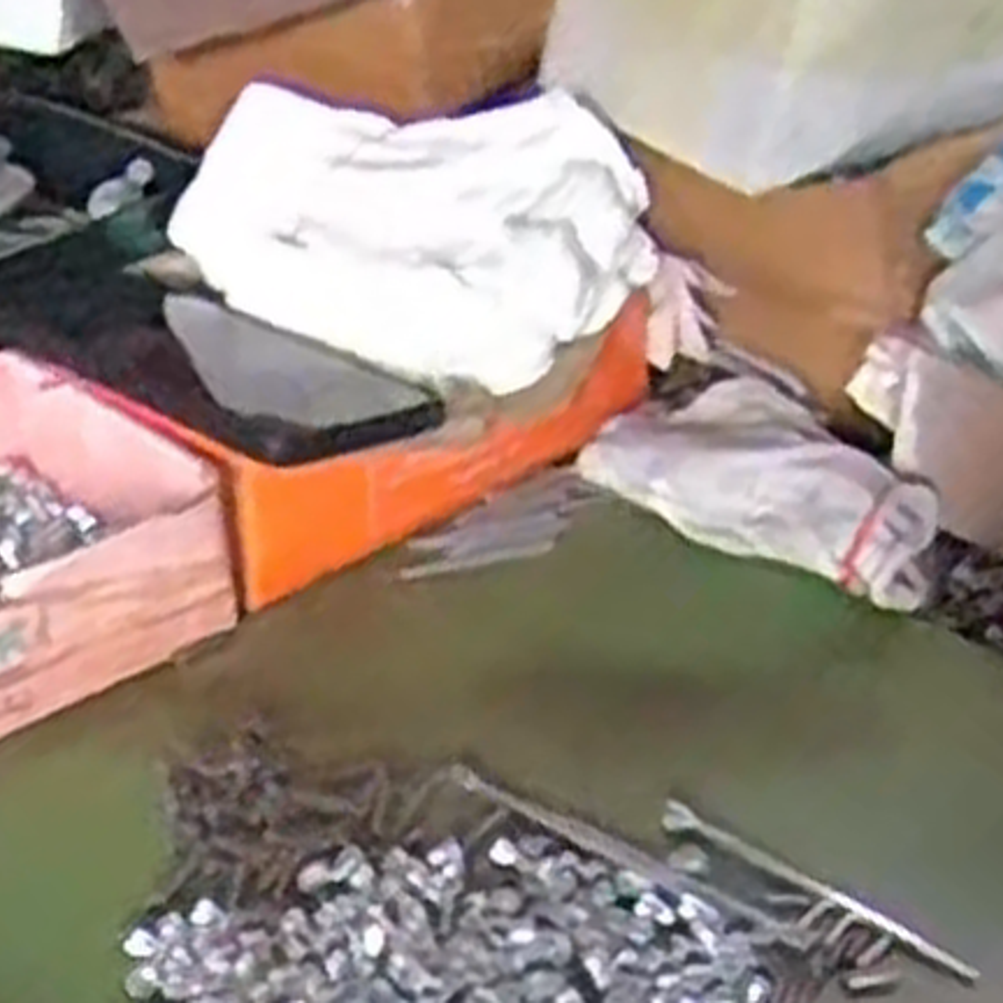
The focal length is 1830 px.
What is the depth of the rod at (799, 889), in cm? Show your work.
Edge pixels: (664, 810), (972, 985)
True size ≈ 9.1 cm
Size in pixels = sqrt((972 - 664)^2 + (985 - 810)^2) = 354 px
Depth = focal length * true size / size in pixels = 1830 * 9.1 / 354 = 47.0 cm
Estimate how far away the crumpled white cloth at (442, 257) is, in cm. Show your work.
Edge pixels: (169, 235), (654, 244)
True size ≈ 16.8 cm
Size in pixels = sqrt((654 - 169)^2 + (244 - 235)^2) = 485 px
Depth = focal length * true size / size in pixels = 1830 * 16.8 / 485 = 63.4 cm
